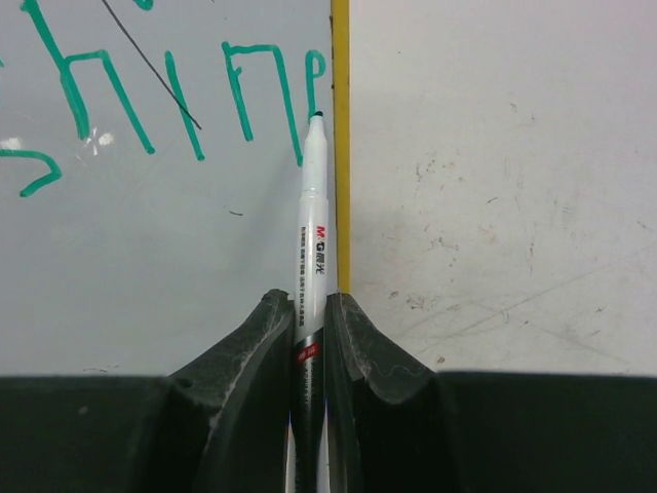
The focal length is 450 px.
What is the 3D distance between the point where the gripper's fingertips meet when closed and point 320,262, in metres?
0.02

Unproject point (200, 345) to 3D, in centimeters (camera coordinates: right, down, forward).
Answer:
(-5.7, 4.4, 19.8)

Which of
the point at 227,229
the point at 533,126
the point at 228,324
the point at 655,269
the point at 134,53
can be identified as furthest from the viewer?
the point at 533,126

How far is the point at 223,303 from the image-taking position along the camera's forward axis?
0.19 meters

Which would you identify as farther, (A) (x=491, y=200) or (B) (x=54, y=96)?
(A) (x=491, y=200)

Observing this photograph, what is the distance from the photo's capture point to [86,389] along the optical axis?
31 millimetres

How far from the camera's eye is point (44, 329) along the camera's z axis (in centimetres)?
17.3

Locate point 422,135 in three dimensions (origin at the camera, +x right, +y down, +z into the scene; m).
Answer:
(0.065, -0.077, 0.307)

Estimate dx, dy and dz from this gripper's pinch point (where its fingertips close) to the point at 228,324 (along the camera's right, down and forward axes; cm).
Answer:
(-3.7, 1.6, 4.4)

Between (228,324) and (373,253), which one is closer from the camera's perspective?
(228,324)

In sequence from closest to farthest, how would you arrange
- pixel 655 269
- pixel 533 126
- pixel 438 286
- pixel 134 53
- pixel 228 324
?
pixel 134 53
pixel 228 324
pixel 438 286
pixel 655 269
pixel 533 126

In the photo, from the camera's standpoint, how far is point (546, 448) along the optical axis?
29mm

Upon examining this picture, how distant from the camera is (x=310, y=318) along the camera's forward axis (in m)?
0.13

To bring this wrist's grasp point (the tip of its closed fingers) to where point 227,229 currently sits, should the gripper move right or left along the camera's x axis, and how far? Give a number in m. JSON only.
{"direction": "left", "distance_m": 0.031}

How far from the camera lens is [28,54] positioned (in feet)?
0.39

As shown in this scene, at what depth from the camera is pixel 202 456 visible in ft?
0.14

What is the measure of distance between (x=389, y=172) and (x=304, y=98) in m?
0.16

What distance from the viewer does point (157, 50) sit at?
0.12 metres

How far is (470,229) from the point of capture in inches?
11.19

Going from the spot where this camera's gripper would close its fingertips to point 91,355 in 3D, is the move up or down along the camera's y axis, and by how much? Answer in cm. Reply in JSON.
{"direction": "down", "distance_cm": 2.9}

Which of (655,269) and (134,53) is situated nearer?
(134,53)

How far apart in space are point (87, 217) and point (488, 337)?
216 millimetres

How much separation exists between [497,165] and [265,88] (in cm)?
21.6

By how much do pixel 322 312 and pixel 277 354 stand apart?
40 mm

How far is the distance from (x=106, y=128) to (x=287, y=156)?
2.25 inches

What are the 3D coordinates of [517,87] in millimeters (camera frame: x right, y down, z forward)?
(142, -119, 334)
